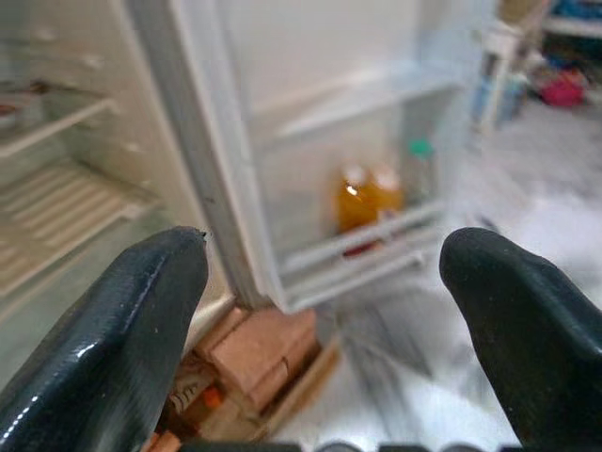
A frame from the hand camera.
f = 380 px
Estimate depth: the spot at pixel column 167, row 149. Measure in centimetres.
53.7 centimetres

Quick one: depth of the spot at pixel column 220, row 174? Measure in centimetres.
52.8 centimetres

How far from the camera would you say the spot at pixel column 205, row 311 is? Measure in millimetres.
746 millimetres

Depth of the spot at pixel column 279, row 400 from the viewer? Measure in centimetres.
80.9 centimetres

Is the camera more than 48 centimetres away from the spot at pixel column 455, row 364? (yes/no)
yes

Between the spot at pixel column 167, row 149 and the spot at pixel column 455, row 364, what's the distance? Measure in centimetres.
76.4 centimetres

